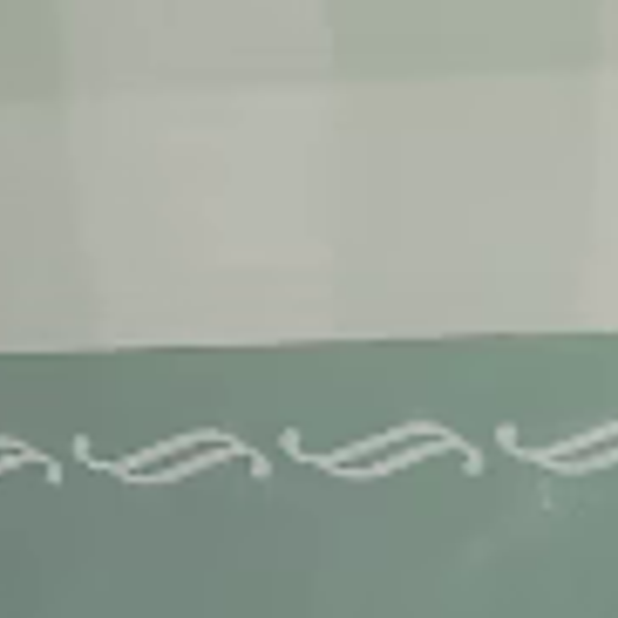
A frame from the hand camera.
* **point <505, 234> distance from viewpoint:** 26.5cm
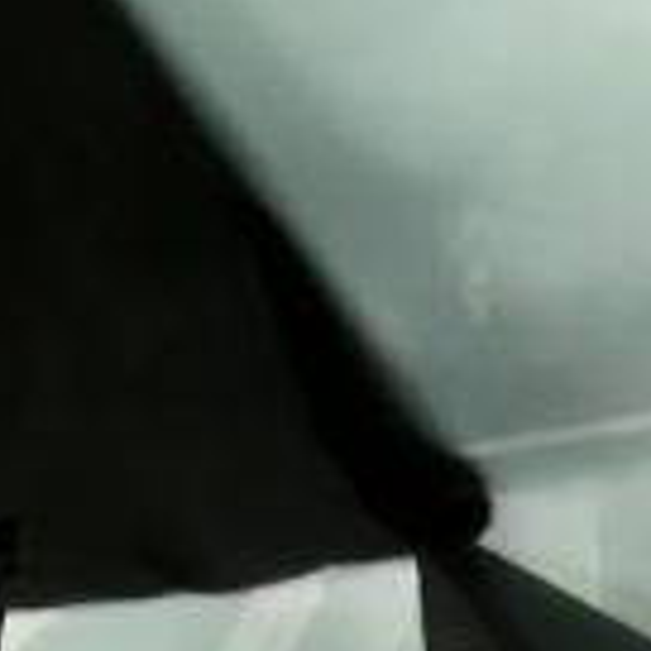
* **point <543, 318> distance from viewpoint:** 15.8cm
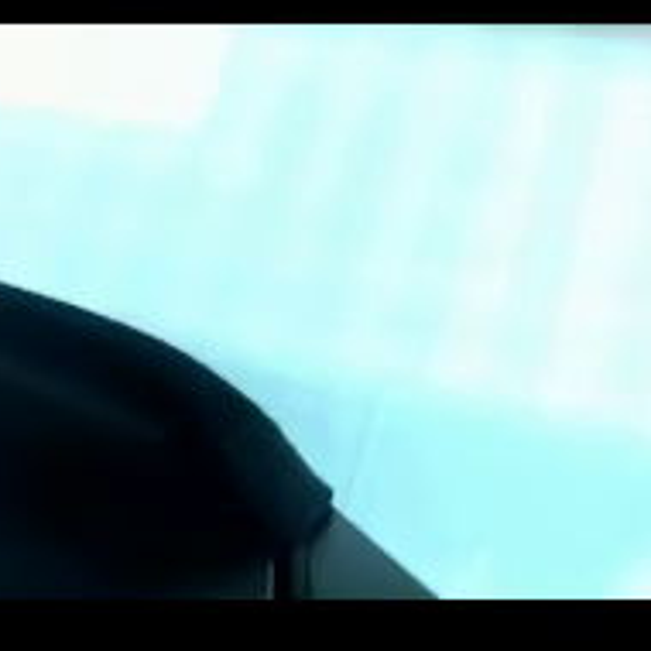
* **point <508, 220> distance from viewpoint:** 61.3cm
